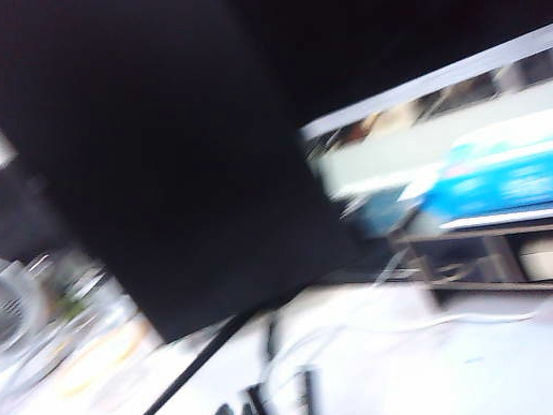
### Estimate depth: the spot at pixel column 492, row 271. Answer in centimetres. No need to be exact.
~49 cm

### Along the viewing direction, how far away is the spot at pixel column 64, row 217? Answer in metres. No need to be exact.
~0.70 m

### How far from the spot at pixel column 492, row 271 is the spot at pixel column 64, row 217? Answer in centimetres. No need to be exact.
~56 cm

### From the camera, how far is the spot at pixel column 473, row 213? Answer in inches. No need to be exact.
~19 in

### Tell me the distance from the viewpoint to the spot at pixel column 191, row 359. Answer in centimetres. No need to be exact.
~78 cm

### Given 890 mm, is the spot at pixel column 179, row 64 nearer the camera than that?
yes

